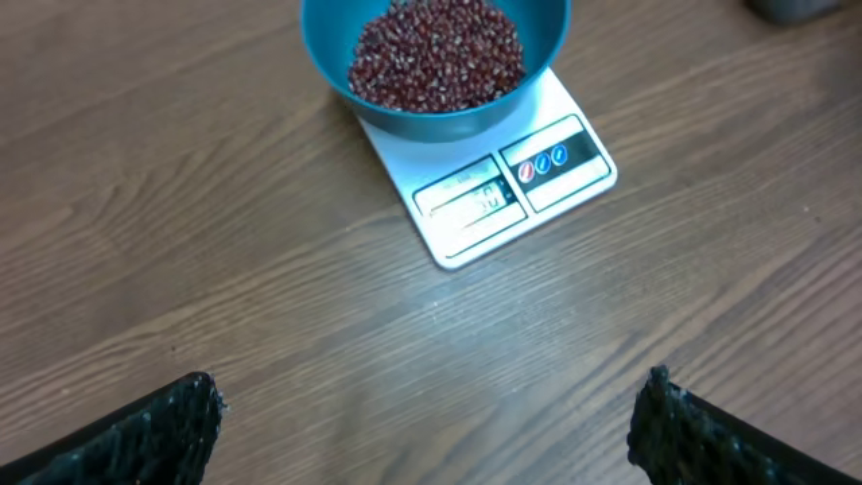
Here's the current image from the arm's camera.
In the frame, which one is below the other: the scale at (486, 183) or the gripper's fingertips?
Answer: The gripper's fingertips.
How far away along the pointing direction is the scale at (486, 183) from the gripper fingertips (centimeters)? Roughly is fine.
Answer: About 24 cm.
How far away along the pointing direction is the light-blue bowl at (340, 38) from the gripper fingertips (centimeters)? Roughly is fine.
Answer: About 28 cm.
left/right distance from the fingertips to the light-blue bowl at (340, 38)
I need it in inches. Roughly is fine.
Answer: Left: 3 in.
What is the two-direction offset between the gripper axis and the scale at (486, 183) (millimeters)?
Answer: Right: 40 mm, then down: 30 mm.
